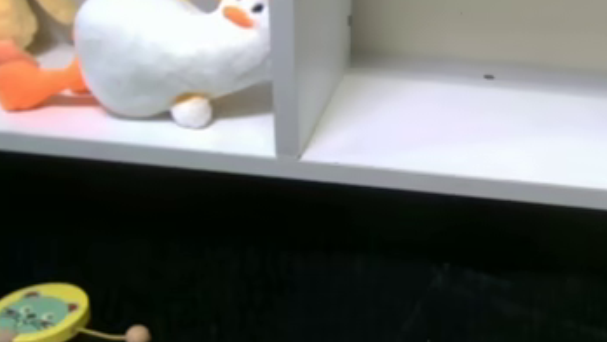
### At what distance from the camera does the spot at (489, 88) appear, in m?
0.413m

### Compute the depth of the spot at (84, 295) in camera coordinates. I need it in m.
0.344m

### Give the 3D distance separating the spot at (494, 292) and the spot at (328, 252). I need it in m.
0.115m

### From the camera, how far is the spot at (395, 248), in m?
0.392m

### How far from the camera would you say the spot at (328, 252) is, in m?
0.393m

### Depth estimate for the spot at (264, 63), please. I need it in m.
0.350m

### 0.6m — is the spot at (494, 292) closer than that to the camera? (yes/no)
yes

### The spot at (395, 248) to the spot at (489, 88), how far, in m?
0.139m

